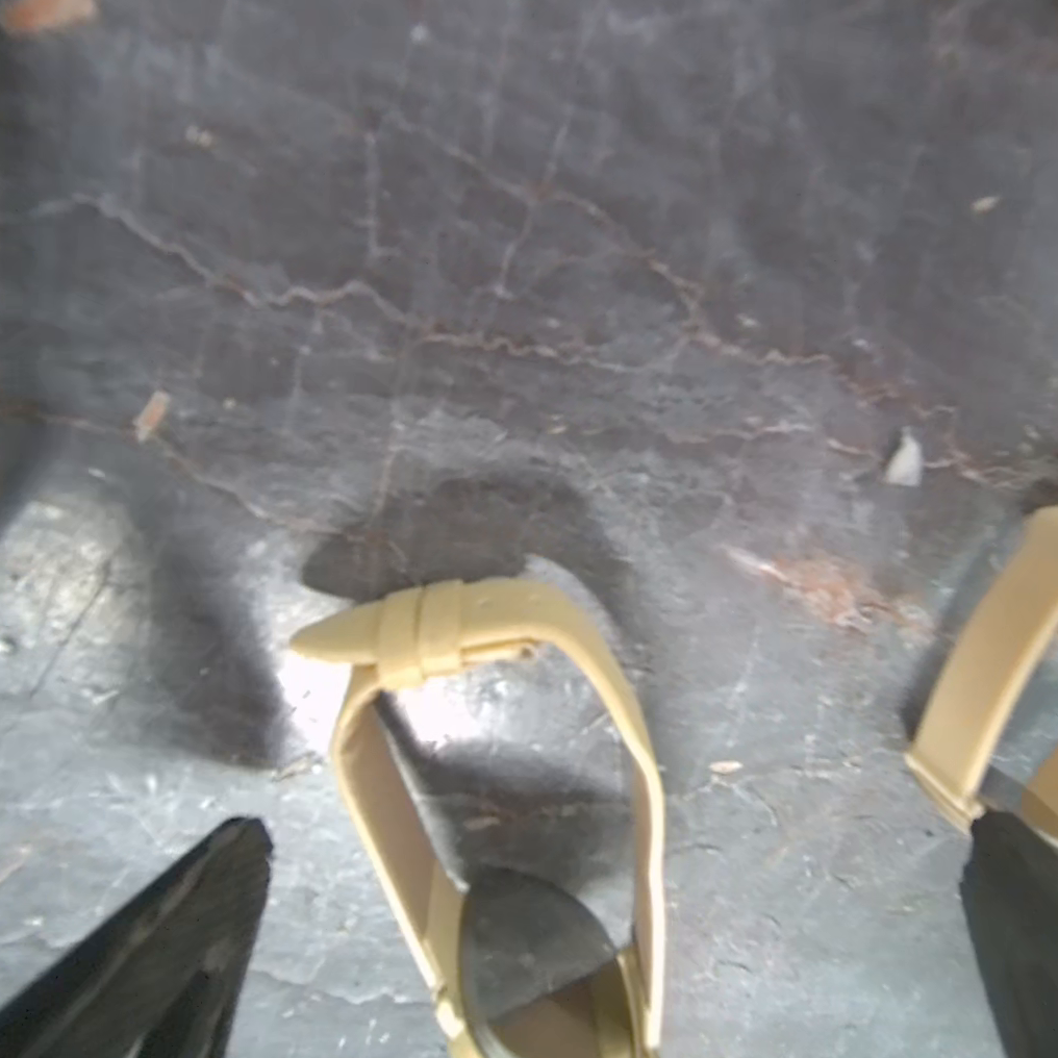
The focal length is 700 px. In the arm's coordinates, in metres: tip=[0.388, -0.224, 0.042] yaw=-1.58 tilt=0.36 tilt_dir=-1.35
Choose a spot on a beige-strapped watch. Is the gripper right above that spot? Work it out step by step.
Beige-strapped watch: at (384, 790)
Spot straight below the gripper: (558, 718)
Error right in the image ≈ -0.028 m
Error up in the image ≈ 0.003 m
Image right, in the arm's axes = (cos(yaw), sin(yaw)) = (cos(-1.58), sin(-1.58)) = (-0.009, -1.000)
Image up, in the arm's axes = (-sin(yaw), cos(yaw)) = (1.000, -0.009)
Move = error right × image right + error up × image up = -0.028 × (-0.009, -1.000) + 0.003 × (1.000, -0.009) = (0.003, 0.028) m
Target = tip + move = (0.388, -0.224) + (0.003, 0.028) = (0.391, -0.196) m
Length of the move = √(0.003² + 0.028²) = 0.028 m
Lined up (within 0.02 m)? 0.028 ≥ 0.02, so no
